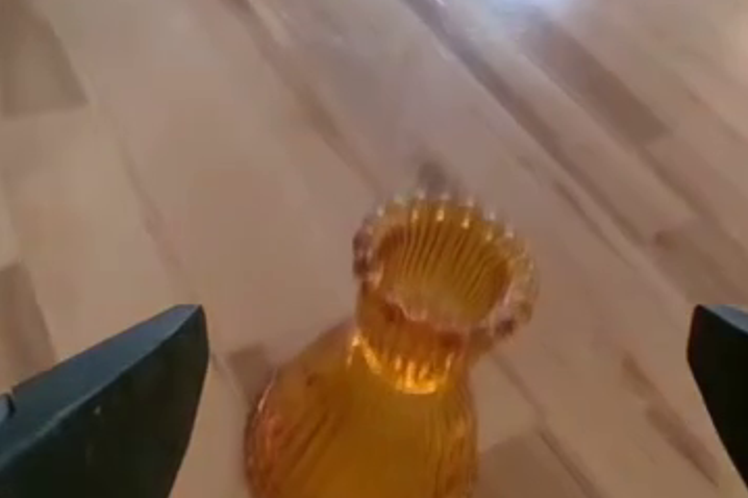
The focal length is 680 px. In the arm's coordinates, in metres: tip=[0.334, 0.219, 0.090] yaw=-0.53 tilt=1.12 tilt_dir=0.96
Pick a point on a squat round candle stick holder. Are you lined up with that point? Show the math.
Squat round candle stick holder: at (365, 424)
Where the gripper would land if lowered straight down: (393, 477)
Offset right in the picture ≈ -0.009 m
Offset up in the picture ≈ 0.007 m
Picture right, in the arm's axes = (cos(yaw), sin(yaw)) = (cos(-0.53), sin(-0.53)) = (0.863, -0.506)
Picture up, in the arm's axes = (-sin(yaw), cos(yaw)) = (0.506, 0.863)
Move = offset right · picture right + offset up · picture up = -0.009 · (0.863, -0.506) + 0.007 · (0.506, 0.863) = (-0.004, 0.011) m
New position = tip + move = (0.334, 0.219) + (-0.004, 0.011) = (0.330, 0.230) m
Length of the move = √((-0.004)² + 0.011²) = 0.012 m
Lined up (within 0.02 m)? 0.012 < 0.02, so yes
